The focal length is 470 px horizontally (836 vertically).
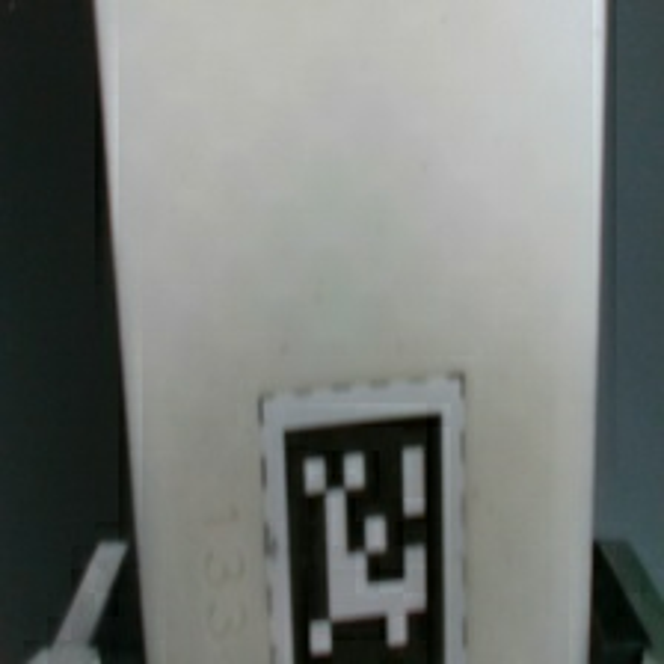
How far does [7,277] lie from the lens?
0.199m

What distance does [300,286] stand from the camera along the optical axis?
6.2cm

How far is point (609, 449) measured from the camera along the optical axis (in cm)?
22.3

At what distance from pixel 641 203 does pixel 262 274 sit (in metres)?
0.217

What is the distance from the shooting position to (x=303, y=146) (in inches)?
2.37

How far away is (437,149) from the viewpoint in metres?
0.061

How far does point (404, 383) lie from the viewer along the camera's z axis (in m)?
0.064

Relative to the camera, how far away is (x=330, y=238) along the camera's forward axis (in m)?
0.062

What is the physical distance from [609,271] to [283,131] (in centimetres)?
20.6

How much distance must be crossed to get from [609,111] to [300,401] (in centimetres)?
20.5

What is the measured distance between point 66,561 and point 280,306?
0.193 m

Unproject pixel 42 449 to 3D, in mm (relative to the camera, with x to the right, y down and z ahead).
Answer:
(-128, 30, 204)

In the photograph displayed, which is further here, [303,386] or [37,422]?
[37,422]

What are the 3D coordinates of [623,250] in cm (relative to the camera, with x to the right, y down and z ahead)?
(13.3, -2.0, 21.7)

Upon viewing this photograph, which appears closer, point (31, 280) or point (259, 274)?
point (259, 274)

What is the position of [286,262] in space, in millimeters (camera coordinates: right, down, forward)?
(-7, -5, 62)

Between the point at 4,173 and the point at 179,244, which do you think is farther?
the point at 4,173

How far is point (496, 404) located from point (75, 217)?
0.192 meters

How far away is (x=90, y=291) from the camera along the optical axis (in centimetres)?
20.2

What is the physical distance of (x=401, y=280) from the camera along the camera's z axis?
0.062 m

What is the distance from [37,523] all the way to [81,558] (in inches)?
0.82
